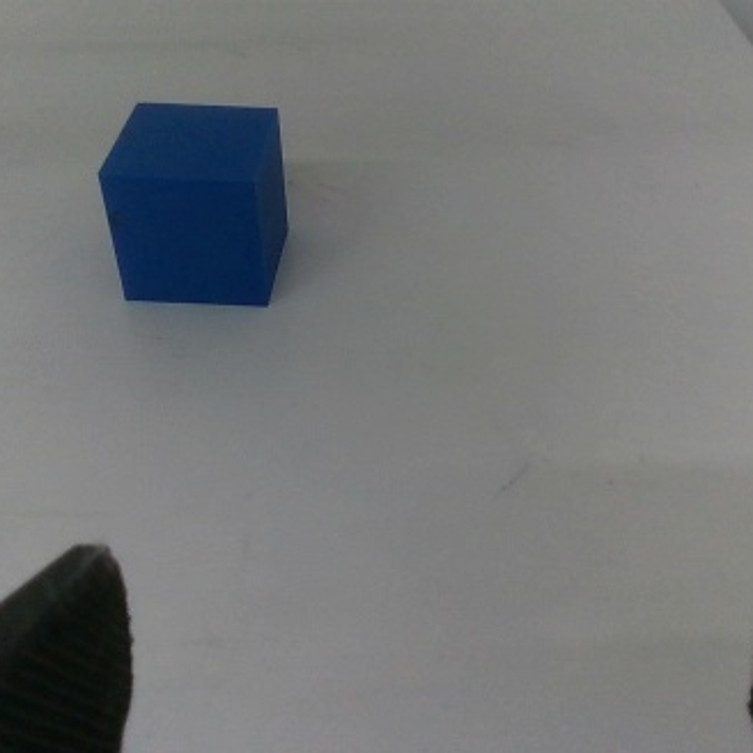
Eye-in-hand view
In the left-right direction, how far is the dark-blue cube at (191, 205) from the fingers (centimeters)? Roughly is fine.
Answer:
left 7
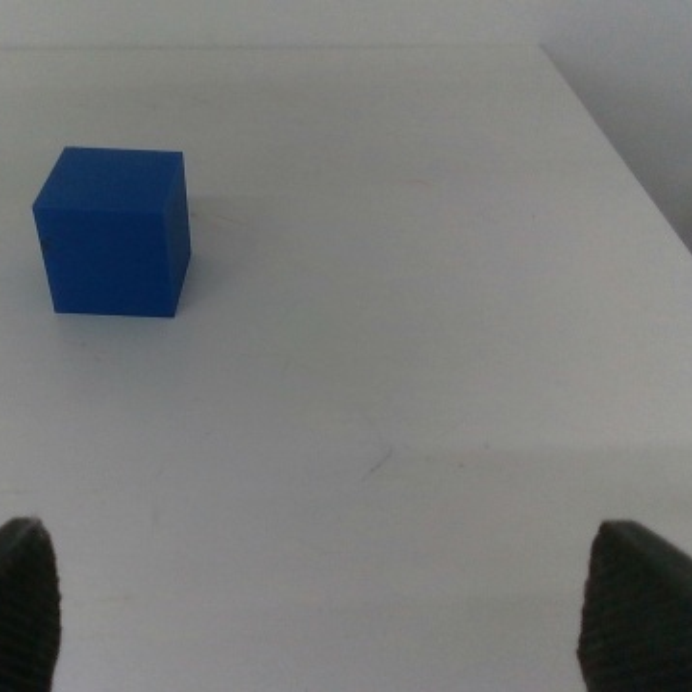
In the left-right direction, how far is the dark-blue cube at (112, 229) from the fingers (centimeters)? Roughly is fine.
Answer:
left 7
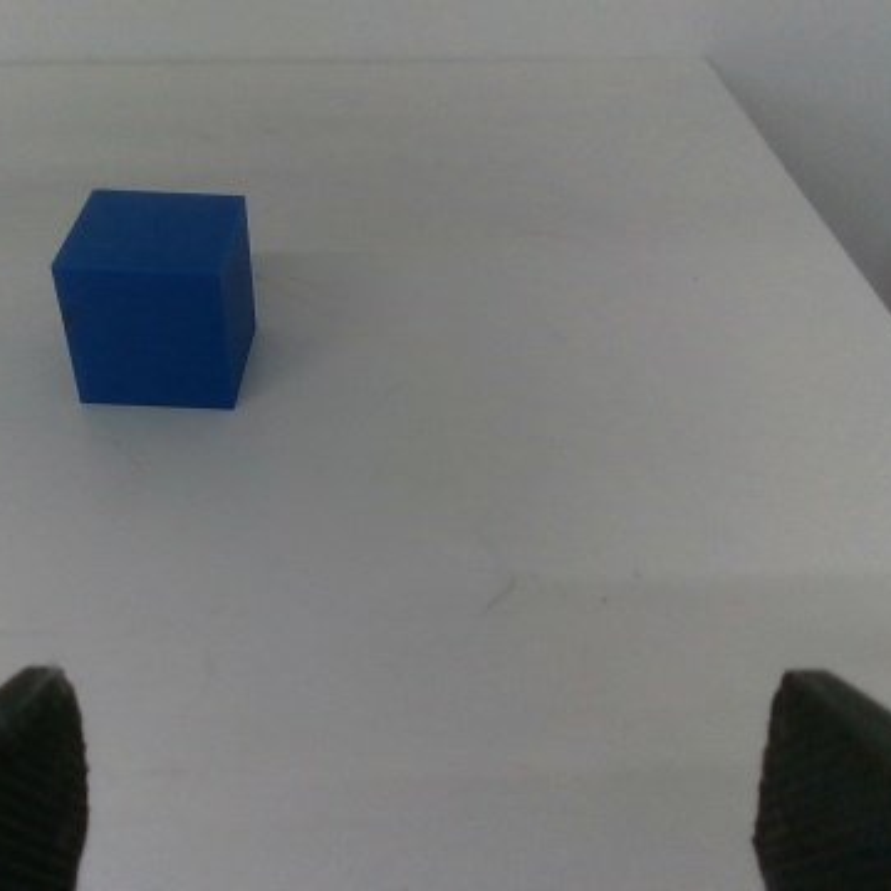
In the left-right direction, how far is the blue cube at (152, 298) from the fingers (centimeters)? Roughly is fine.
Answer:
left 7
